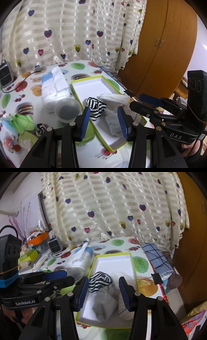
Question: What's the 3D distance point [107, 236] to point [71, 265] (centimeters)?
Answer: They're about 49.5cm apart.

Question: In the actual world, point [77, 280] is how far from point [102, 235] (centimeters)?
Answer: It comes to 57.0cm.

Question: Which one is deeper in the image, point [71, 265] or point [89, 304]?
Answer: The more distant is point [71, 265].

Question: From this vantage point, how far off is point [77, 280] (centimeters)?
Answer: Around 22.4cm.

